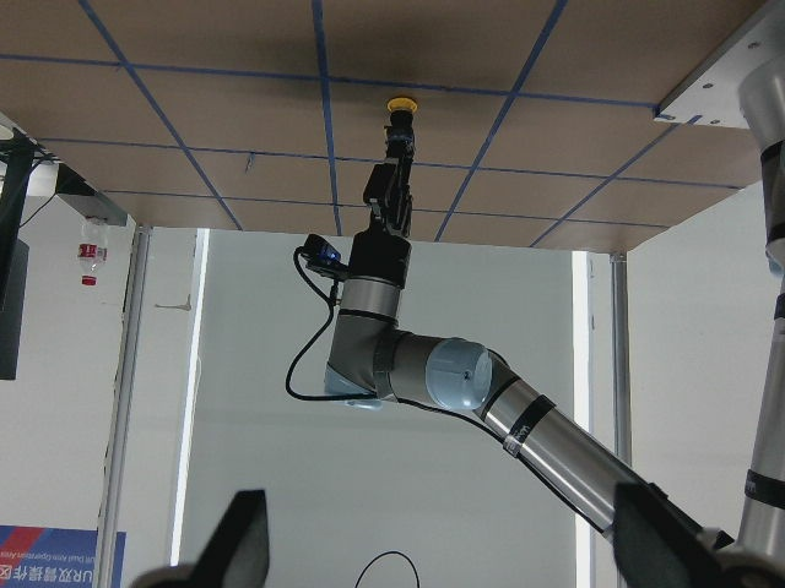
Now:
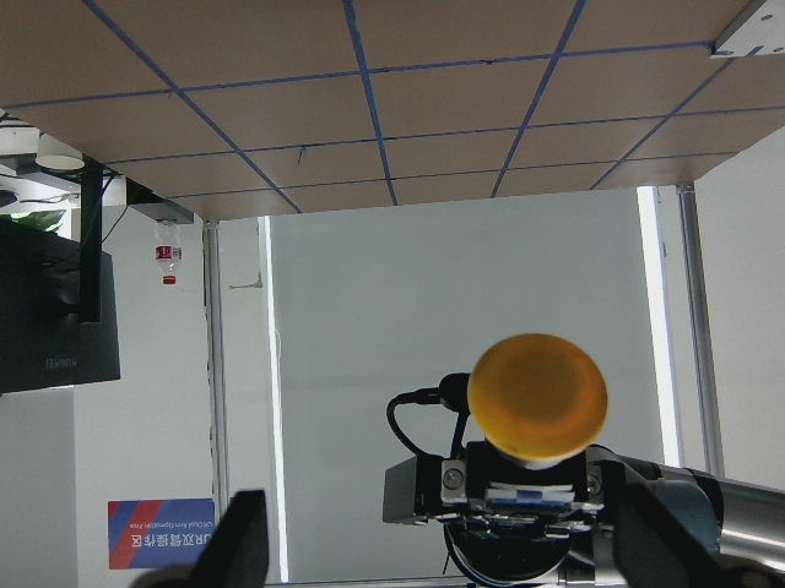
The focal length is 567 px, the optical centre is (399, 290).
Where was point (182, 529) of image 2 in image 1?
[60, 563]
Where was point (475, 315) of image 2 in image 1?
hidden
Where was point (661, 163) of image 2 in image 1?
[599, 228]
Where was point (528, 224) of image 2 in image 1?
[467, 281]
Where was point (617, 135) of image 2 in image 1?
[561, 191]
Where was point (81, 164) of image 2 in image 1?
[10, 135]
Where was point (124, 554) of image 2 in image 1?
out of view
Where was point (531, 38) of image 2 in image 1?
[491, 72]
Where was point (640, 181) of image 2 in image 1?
[578, 245]
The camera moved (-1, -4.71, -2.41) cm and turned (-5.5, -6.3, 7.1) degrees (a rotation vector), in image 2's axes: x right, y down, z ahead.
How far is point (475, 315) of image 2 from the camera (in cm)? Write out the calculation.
Match in image 1: hidden, so can't triangulate
Depth ≈ 257.8 cm
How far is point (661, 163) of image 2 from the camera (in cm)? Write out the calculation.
Match in image 1: (599, 228)
Lens distortion: small
With the camera's turn undone = (599, 228) rotated by (5.5, 6.3, -7.1) degrees = (663, 138)
Parallax in y = 138 - 163 = -25 px
Pixels from centre = 138 - 290 = -152 px
Depth = (focal length * move down - pixels from centre * move ahead) / parallax = (567 * (-4.71) - (-152) * (-2.41)) / (-25) = (-2670.57 - 366.32) / (-25) = -3036.89 / (-25) = 121.5 cm
